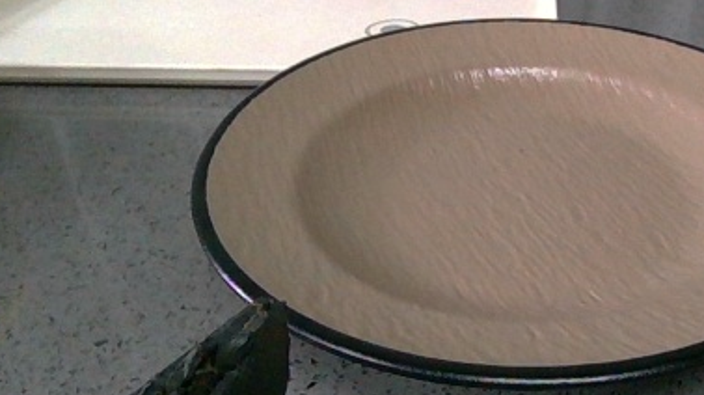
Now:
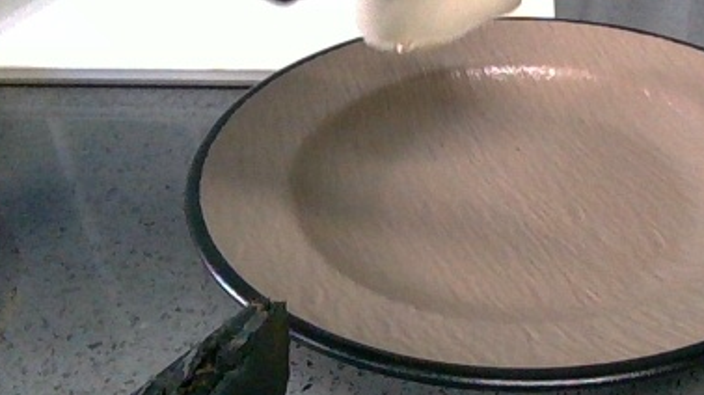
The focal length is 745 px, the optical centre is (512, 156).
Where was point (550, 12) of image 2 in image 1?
[552, 13]
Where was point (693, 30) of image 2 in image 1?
[695, 32]
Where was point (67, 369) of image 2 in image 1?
[74, 366]
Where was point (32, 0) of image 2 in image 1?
[37, 0]
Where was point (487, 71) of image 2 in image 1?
[490, 72]
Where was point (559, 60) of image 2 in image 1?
[562, 61]
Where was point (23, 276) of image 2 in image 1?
[29, 274]
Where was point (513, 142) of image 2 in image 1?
[516, 143]
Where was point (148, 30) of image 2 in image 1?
[152, 30]
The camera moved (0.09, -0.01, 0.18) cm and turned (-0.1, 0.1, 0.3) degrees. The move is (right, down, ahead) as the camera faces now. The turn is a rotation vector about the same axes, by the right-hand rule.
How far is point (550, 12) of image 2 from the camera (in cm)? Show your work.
Match in image 1: (552, 13)
Lens distortion: small
Without the rotation = (552, 13) rotated by (0.1, -0.1, -0.3) degrees = (550, 11)
Shift in y = 11 - 12 = -1 px, too small to triangulate
Depth by eye ≈ 49.7 cm
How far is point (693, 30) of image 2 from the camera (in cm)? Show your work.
Match in image 1: (695, 32)
Lens distortion: small
Without the rotation = (695, 32) rotated by (0.1, -0.1, -0.3) degrees = (693, 30)
Shift in x = 693 - 693 = 0 px, too small to triangulate
Depth by eye ≈ 49.6 cm
